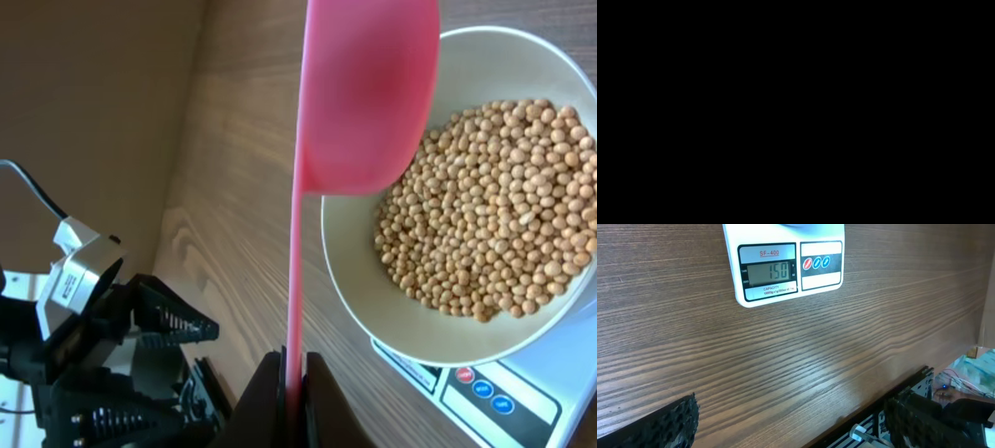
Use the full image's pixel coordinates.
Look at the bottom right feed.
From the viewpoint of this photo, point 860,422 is 0.38 metres away.
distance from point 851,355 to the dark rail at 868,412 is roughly 0.14 metres
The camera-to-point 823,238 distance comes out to 0.24 metres.
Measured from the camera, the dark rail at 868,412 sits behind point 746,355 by 0.16 metres.
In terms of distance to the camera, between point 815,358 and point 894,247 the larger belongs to point 894,247.
